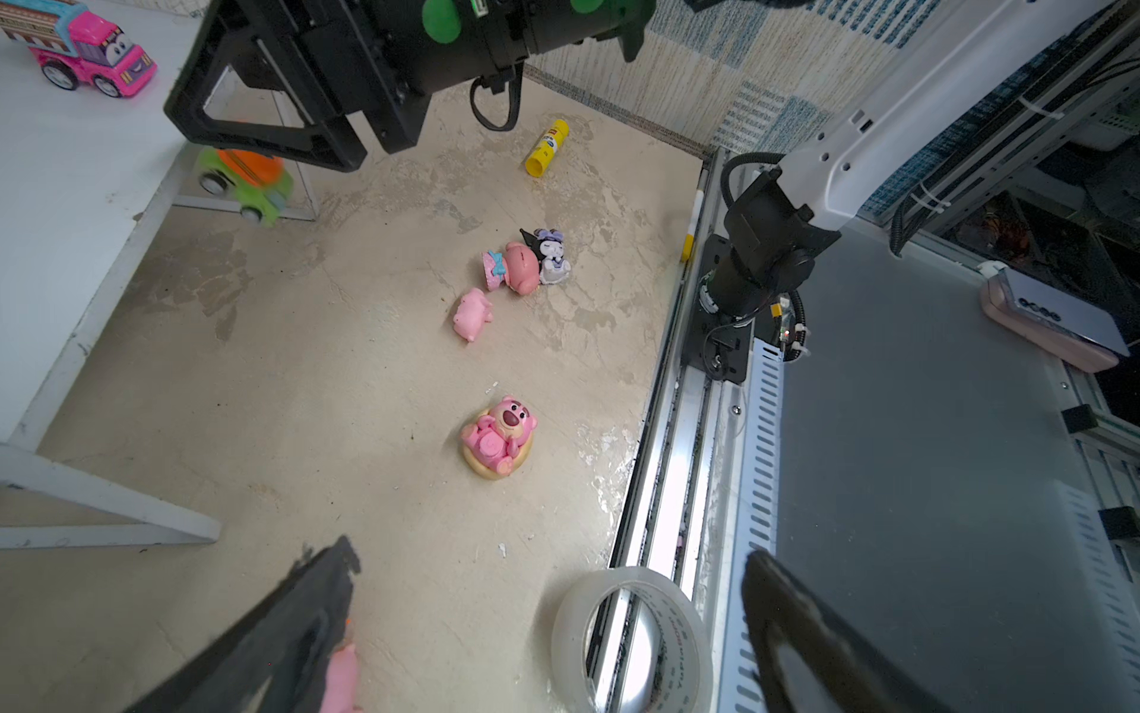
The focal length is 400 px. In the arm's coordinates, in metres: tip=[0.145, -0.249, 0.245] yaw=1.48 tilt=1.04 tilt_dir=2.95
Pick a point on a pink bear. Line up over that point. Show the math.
Pink bear: pixel (499, 435)
Where the gripper would land: (488, 602)
Error right in the picture ≈ -0.001 m
Error up in the picture ≈ 0.104 m
Picture right, in the arm's axes = (cos(yaw), sin(yaw)) = (cos(1.48), sin(1.48)) = (0.091, 0.996)
Picture up, in the arm's axes = (-sin(yaw), cos(yaw)) = (-0.996, 0.091)
Move = error right × picture right + error up × picture up = -0.001 × (0.091, 0.996) + 0.104 × (-0.996, 0.091) = (-0.104, 0.008) m
New position = tip + move = (0.145, -0.249) + (-0.104, 0.008) = (0.041, -0.241) m
Length of the move = √((-0.104)² + 0.008²) = 0.104 m
Lined up already (within 0.02 m)? 0.104 ≥ 0.02, so no
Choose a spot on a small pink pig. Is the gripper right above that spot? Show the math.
Small pink pig: pixel (342, 679)
Where the gripper would land: (488, 602)
Error right in the picture ≈ -0.086 m
Error up in the picture ≈ -0.038 m
Picture right, in the arm's axes = (cos(yaw), sin(yaw)) = (cos(1.48), sin(1.48)) = (0.091, 0.996)
Picture up, in the arm's axes = (-sin(yaw), cos(yaw)) = (-0.996, 0.091)
Move = error right × picture right + error up × picture up = -0.086 × (0.091, 0.996) + (-0.038) × (-0.996, 0.091) = (0.030, -0.089) m
New position = tip + move = (0.145, -0.249) + (0.030, -0.089) = (0.175, -0.338) m
Length of the move = √(0.030² + (-0.089)²) = 0.094 m
Lined up (within 0.02 m)? 0.094 ≥ 0.02, so no
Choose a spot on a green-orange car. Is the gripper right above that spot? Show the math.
Green-orange car: pixel (247, 179)
Where the gripper would land: (488, 602)
Error right in the picture ≈ -0.161 m
Error up in the picture ≈ 0.191 m
Picture right, in the arm's axes = (cos(yaw), sin(yaw)) = (cos(1.48), sin(1.48)) = (0.091, 0.996)
Picture up, in the arm's axes = (-sin(yaw), cos(yaw)) = (-0.996, 0.091)
Move = error right × picture right + error up × picture up = -0.161 × (0.091, 0.996) + 0.191 × (-0.996, 0.091) = (-0.205, -0.143) m
New position = tip + move = (0.145, -0.249) + (-0.205, -0.143) = (-0.060, -0.392) m
Length of the move = √((-0.205)² + (-0.143)²) = 0.250 m
Lined up (within 0.02 m)? 0.250 ≥ 0.02, so no
